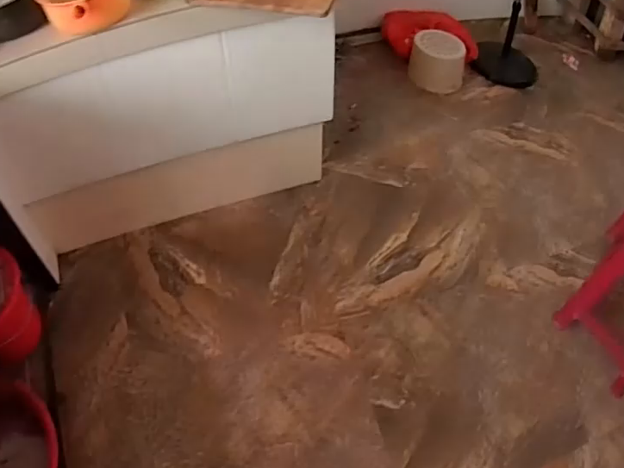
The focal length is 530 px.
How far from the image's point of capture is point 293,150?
1713mm

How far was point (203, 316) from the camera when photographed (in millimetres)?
1507

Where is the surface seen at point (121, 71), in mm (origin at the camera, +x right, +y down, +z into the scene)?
(-446, -413, 1204)

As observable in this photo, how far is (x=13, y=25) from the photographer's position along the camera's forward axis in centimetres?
101.1

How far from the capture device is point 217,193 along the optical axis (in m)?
1.712

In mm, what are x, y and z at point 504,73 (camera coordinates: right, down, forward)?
(974, -801, 2431)

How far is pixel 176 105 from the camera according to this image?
136.4 centimetres

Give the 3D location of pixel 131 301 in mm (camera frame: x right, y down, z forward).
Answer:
(-545, 202, 1540)

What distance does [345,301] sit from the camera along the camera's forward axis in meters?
1.573

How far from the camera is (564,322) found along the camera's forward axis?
154.1 cm

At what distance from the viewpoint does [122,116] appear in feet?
4.393

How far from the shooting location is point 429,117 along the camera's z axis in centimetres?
213.7

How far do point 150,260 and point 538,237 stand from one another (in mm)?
1357
